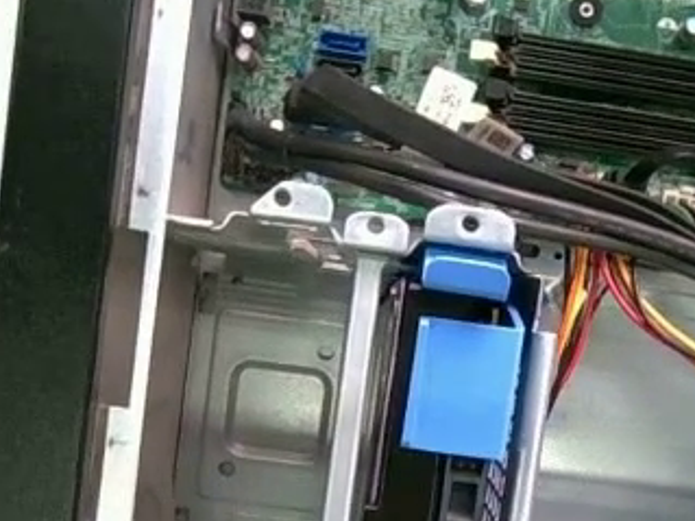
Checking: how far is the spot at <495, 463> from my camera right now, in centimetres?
16.8 centimetres

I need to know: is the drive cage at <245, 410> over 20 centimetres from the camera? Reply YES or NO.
YES

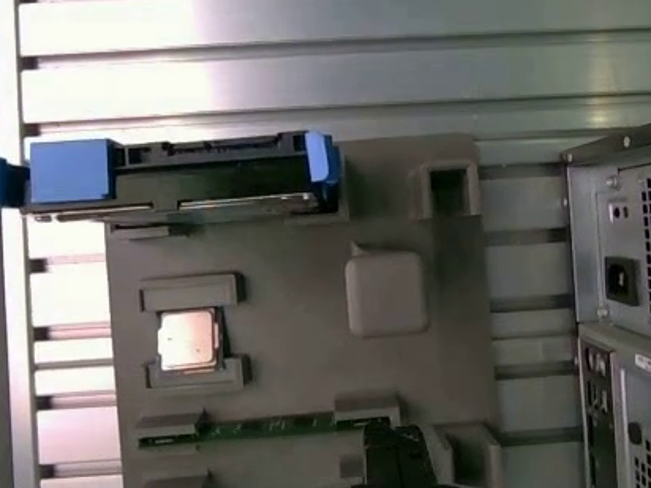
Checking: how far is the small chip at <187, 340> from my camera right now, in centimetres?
35.4 centimetres

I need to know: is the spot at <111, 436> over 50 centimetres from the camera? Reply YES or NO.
NO

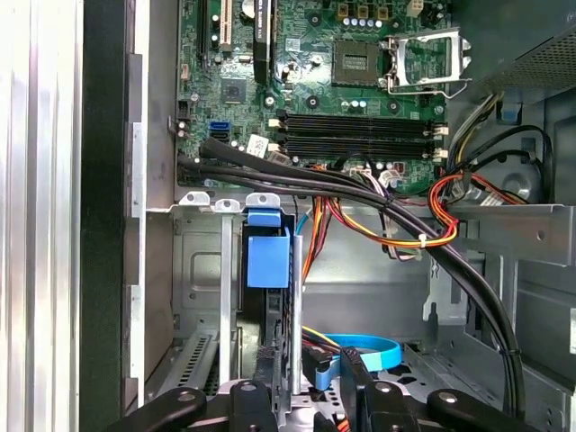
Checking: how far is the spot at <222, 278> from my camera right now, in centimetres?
18.4 centimetres

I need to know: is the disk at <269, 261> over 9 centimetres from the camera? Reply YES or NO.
YES

